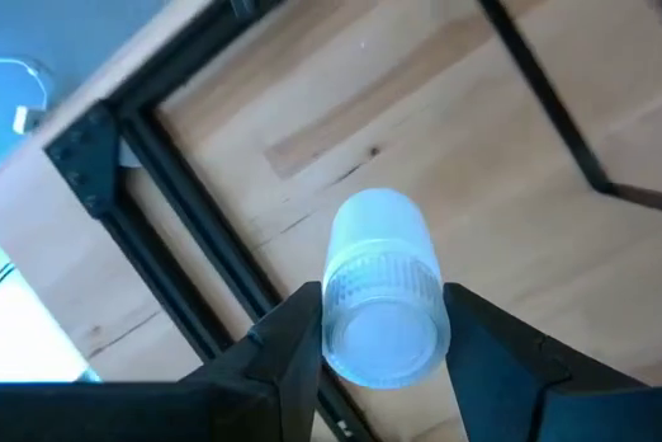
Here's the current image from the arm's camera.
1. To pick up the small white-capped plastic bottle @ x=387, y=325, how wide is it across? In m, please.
0.028 m
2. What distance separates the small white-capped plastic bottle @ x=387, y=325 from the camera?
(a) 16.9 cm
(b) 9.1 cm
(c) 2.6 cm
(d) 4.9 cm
b
